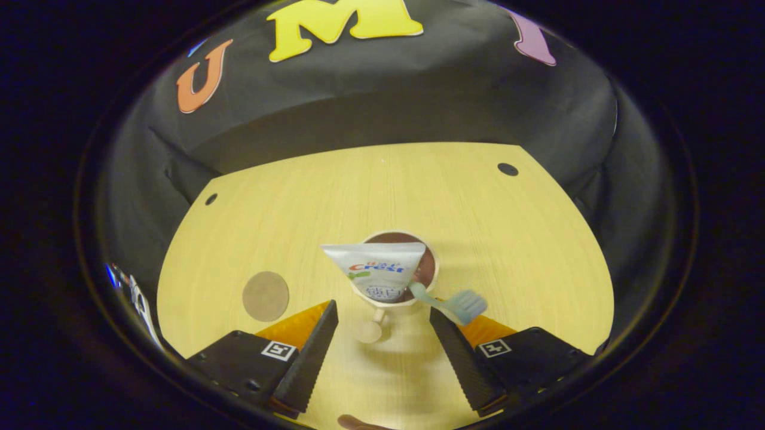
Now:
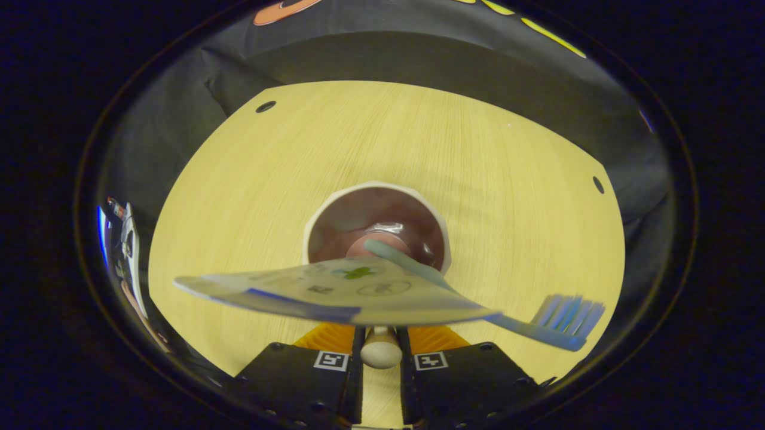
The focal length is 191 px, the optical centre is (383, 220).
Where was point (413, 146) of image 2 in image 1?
[292, 212]
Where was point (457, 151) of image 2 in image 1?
[321, 205]
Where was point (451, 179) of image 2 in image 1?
[313, 229]
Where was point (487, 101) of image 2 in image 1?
[364, 144]
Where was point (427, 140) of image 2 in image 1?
[301, 204]
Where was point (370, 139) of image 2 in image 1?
[268, 215]
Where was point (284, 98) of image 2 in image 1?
[223, 189]
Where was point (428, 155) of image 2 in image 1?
[300, 216]
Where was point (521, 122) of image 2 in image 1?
[399, 149]
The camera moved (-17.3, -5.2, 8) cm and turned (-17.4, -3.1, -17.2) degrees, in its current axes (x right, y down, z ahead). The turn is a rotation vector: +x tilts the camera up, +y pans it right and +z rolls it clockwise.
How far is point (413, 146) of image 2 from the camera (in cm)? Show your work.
In image 1: (292, 212)
Lens distortion: too large to triangulate
Depth by eye ~ 24.2 cm
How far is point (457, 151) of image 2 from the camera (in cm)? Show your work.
In image 1: (321, 205)
Lens distortion: too large to triangulate
Depth by eye ~ 24.0 cm
